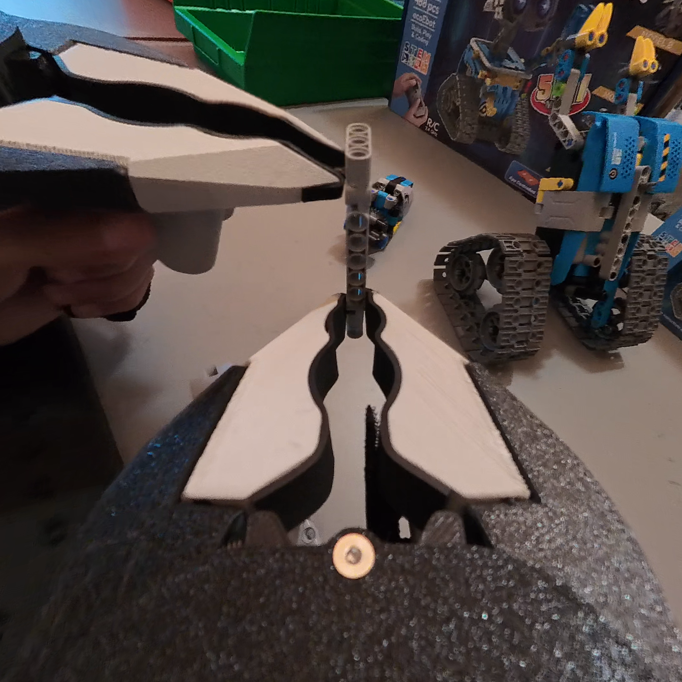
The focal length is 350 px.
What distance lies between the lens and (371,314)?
0.12 meters

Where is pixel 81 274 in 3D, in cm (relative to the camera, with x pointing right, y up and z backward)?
(-10.7, 2.8, -15.1)

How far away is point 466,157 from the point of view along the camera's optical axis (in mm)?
480

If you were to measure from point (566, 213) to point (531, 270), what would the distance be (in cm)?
4.3

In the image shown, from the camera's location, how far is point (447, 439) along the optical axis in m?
0.07

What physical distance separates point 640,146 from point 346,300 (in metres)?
0.22

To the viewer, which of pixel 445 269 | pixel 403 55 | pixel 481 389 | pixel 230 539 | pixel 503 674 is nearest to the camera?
pixel 503 674

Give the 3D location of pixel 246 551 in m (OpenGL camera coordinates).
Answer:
(-0.014, -0.031, -0.054)

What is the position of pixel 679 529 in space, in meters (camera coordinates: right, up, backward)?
(0.216, -0.119, -0.215)

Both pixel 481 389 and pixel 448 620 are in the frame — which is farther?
pixel 481 389

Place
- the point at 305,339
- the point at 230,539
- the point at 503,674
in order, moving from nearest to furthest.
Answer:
the point at 503,674 → the point at 230,539 → the point at 305,339

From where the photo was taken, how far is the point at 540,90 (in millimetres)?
369

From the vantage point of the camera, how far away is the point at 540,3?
0.33 m

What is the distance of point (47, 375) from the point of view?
0.20 metres

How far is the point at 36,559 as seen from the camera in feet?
0.49

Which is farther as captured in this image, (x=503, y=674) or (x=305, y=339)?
(x=305, y=339)

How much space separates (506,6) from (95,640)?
1.773 feet

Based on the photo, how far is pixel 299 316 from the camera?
0.886 feet

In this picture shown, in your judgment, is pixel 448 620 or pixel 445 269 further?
pixel 445 269

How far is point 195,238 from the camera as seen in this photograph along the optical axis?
5.37 inches

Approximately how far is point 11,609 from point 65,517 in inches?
1.22

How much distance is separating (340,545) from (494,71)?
52.1cm

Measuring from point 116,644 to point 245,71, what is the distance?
521 millimetres
